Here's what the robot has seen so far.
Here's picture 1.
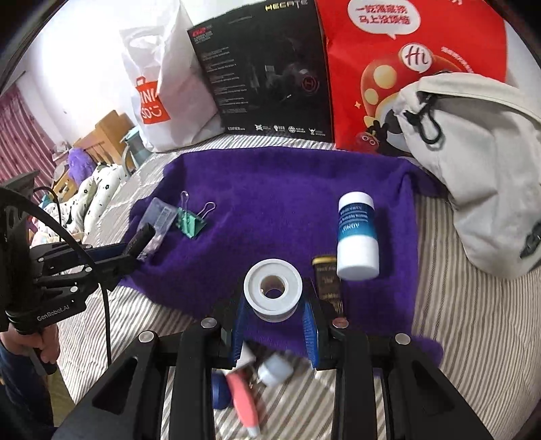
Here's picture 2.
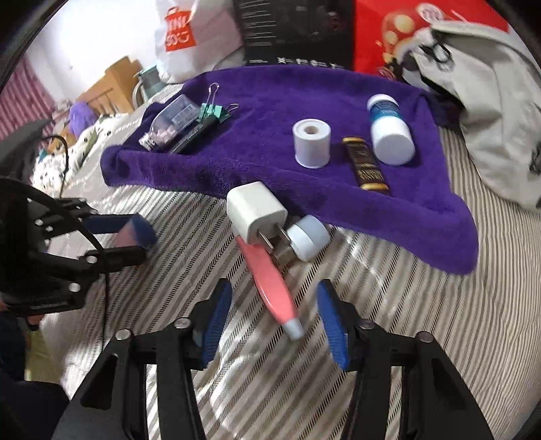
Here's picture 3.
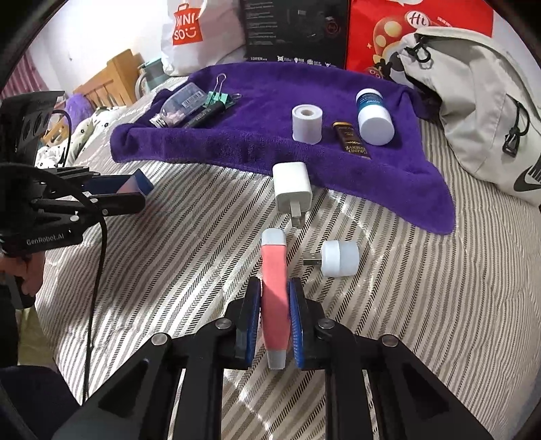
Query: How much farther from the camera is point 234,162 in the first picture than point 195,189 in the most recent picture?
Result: 3.8 inches
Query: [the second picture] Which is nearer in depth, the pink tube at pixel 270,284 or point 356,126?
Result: The pink tube at pixel 270,284
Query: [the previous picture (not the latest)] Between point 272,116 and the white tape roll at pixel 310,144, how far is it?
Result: 3.8 inches
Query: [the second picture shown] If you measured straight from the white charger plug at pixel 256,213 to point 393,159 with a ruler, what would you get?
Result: 5.0 inches
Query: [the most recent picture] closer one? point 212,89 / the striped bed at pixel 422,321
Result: The striped bed at pixel 422,321
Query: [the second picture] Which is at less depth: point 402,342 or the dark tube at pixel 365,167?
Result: Point 402,342
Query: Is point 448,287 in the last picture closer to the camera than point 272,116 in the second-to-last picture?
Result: Yes
